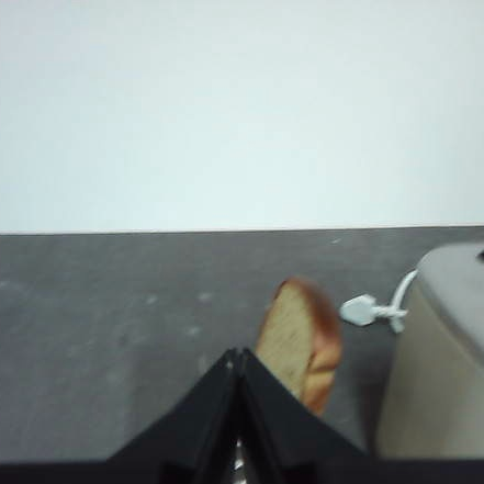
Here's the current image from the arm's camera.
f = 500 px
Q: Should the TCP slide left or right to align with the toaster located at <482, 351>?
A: Right
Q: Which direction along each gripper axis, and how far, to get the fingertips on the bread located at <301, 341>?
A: Right 4.4 cm / down 10.0 cm / forward 19.0 cm
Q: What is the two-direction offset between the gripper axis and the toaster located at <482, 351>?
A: Right 12.1 cm / down 5.6 cm
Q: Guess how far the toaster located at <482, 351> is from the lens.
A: 24.7 cm
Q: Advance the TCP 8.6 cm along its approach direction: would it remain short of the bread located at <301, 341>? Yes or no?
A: Yes
